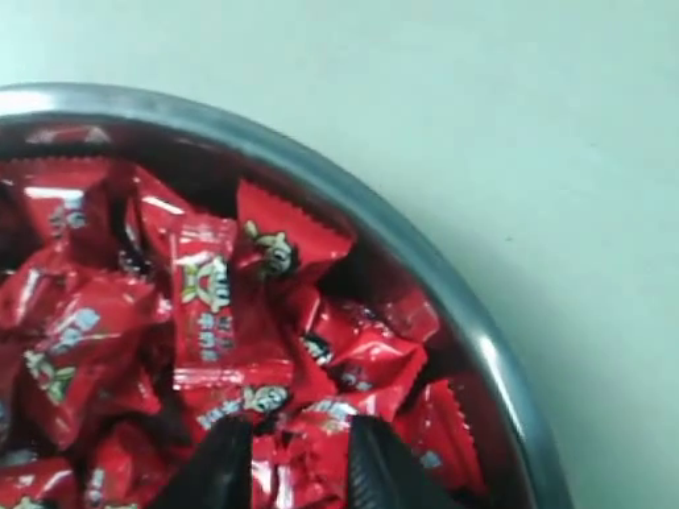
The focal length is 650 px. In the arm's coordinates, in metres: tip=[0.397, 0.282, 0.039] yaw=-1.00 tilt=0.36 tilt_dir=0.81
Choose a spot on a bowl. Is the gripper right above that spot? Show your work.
Bowl: at (198, 145)
Spot straight below the gripper: (311, 421)
Offset right in the image ≈ -0.027 m
Offset up in the image ≈ 0.064 m
Image right, in the arm's axes = (cos(yaw), sin(yaw)) = (cos(-1.00), sin(-1.00)) = (0.540, -0.841)
Image up, in the arm's axes = (-sin(yaw), cos(yaw)) = (0.841, 0.540)
Move = offset right × image right + offset up × image up = -0.027 × (0.540, -0.841) + 0.064 × (0.841, 0.540) = (0.039, 0.057) m
Goal = tip + move = (0.397, 0.282) + (0.039, 0.057) = (0.436, 0.339) m
Distance to move = √(0.039² + 0.057²) = 0.069 m
Lined up (within 0.02 m)? 0.069 ≥ 0.02, so no
